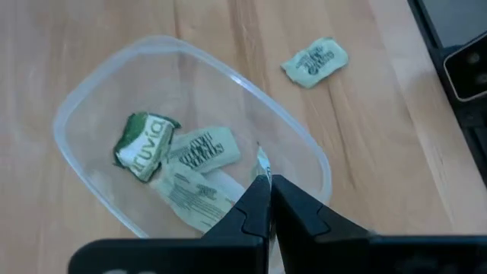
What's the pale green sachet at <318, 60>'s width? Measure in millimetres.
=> 30 mm
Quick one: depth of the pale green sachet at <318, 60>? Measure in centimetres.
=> 20.5 cm
